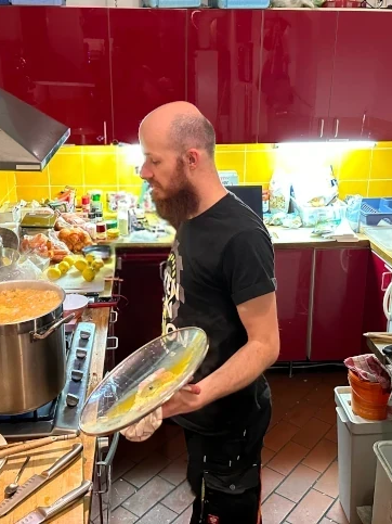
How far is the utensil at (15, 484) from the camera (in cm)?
131.4
